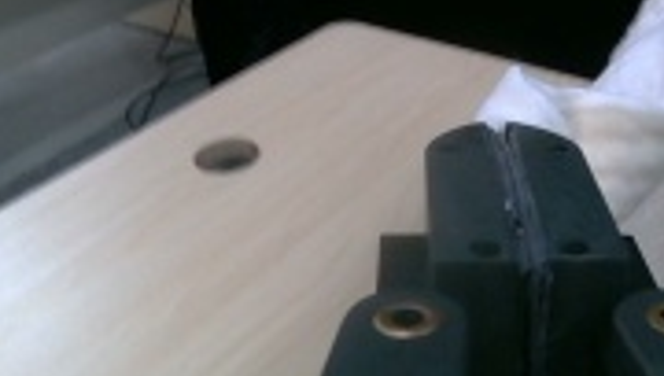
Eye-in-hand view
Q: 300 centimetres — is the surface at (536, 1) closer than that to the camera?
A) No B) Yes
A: B)
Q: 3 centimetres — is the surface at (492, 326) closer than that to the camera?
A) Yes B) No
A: B)
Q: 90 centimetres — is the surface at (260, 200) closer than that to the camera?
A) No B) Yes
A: B)
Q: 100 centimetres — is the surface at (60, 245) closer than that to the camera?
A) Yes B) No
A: A)
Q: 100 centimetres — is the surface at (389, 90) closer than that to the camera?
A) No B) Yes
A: B)
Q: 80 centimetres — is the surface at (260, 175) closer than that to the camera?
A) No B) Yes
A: B)
